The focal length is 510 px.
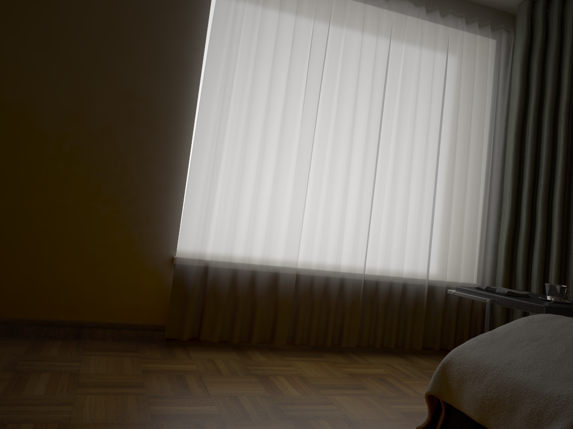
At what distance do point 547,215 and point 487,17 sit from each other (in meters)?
1.48

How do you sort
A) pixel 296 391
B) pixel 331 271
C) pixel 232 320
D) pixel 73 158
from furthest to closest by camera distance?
pixel 331 271
pixel 232 320
pixel 73 158
pixel 296 391

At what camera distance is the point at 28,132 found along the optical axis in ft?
8.71

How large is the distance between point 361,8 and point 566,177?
175cm

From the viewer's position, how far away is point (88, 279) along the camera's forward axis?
9.12 feet

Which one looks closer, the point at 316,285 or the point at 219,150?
the point at 219,150

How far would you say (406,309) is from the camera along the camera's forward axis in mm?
3327

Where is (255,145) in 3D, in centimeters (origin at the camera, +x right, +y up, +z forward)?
(-19, 41, 298)

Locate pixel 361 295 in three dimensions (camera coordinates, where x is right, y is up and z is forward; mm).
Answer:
(462, -497, 3199)

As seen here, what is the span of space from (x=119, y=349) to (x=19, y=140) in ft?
3.95

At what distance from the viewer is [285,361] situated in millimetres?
2837

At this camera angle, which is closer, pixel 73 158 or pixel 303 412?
pixel 303 412

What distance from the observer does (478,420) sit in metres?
1.68

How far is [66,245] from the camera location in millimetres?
2736

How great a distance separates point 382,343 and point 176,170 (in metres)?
1.66

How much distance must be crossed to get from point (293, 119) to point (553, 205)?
1.80 metres

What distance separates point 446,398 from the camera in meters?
1.86

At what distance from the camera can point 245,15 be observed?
2935mm

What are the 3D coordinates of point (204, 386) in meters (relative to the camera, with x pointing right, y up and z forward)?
(-0.36, -0.74, 2.28)

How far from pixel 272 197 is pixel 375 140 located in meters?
0.78

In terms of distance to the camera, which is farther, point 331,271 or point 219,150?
point 331,271

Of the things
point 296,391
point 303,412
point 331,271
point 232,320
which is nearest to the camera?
point 303,412

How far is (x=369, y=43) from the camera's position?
127 inches
